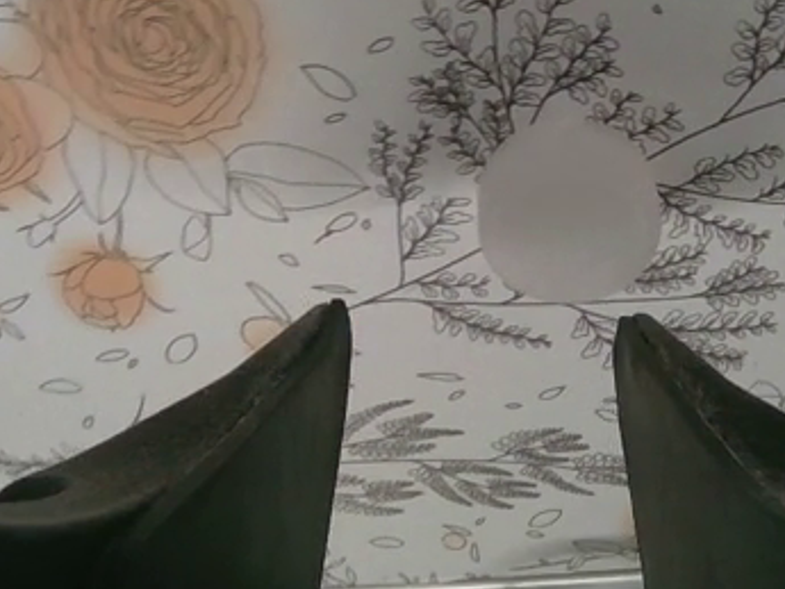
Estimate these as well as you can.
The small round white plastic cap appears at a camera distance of 16.2 cm.
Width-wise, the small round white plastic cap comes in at 3.3 cm.
